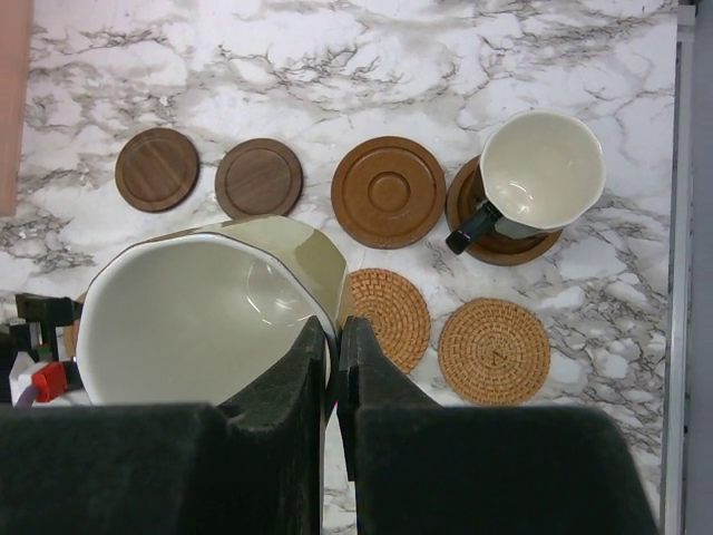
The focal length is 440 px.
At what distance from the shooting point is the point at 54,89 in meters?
0.478

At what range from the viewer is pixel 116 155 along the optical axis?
0.460 m

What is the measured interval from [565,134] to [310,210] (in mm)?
234

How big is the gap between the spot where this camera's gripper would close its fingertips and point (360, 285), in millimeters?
265

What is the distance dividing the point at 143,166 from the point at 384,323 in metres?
0.295

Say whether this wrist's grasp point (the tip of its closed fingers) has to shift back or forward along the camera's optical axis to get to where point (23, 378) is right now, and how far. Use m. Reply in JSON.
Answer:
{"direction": "forward", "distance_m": 0.118}

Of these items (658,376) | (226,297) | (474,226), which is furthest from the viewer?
(658,376)

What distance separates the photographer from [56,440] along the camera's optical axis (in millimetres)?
32

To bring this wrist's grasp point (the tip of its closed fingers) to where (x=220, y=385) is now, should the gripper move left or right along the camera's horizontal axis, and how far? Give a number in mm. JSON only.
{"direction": "left", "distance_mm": 47}

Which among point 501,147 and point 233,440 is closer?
point 233,440

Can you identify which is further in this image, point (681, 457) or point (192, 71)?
point (192, 71)

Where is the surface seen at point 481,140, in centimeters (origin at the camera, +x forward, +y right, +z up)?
(42.7, 12.0, 12.5)

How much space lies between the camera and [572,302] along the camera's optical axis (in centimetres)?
39.9

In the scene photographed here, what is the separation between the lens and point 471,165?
0.411 m

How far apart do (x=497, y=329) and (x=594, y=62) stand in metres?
0.280

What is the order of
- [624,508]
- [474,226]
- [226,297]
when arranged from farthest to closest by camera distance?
[474,226], [226,297], [624,508]

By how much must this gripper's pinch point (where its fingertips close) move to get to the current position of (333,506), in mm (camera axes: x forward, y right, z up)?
(-40, 1, -41)

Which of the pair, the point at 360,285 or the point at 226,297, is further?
the point at 360,285

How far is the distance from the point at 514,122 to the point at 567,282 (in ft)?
0.573

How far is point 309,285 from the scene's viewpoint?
134 mm

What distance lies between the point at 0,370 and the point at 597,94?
544 mm

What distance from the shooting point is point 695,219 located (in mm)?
419

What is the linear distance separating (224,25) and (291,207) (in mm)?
222

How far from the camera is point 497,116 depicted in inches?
16.86

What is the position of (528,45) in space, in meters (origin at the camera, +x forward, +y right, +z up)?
(0.435, 0.170, 0.225)

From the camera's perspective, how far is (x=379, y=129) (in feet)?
1.434

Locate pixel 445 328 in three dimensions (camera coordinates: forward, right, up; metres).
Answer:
(0.402, 0.079, -0.054)
